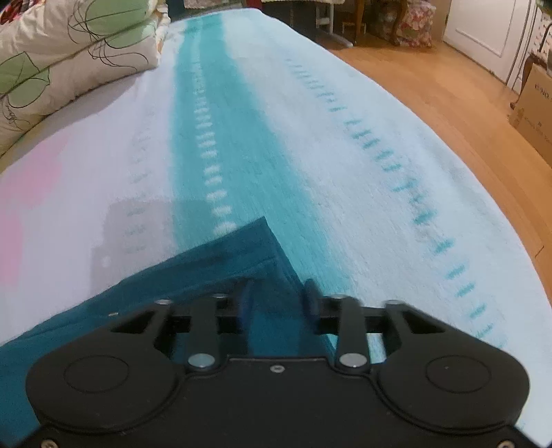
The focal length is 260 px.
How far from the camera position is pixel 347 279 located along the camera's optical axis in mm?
163

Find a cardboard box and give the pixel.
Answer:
[534, 110]

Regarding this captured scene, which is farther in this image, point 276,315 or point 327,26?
point 327,26

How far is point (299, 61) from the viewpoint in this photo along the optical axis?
1.108 ft

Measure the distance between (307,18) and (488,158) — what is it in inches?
45.27

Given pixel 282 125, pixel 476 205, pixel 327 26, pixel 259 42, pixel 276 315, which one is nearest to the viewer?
pixel 276 315

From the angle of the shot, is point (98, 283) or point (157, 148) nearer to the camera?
point (98, 283)

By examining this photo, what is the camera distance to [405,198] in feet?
0.63

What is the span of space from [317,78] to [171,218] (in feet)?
0.86

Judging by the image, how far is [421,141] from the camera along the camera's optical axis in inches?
8.94

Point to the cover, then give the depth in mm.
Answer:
(345, 172), 209 mm

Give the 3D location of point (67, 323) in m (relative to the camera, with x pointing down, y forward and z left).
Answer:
(0.068, 0.136, 0.157)

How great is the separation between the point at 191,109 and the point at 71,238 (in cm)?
20.5

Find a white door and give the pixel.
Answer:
(483, 24)

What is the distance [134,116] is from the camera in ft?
0.95

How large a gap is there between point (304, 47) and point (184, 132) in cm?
30.3

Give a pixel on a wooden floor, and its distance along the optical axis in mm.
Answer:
(448, 90), 997 mm

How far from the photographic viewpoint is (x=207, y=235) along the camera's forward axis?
0.19 meters

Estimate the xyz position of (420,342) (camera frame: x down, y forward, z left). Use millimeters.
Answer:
(31, 61, -40)

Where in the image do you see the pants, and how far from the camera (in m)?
(193, 275), 0.170 m

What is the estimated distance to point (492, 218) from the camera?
175mm

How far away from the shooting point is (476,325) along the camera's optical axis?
5.28 inches
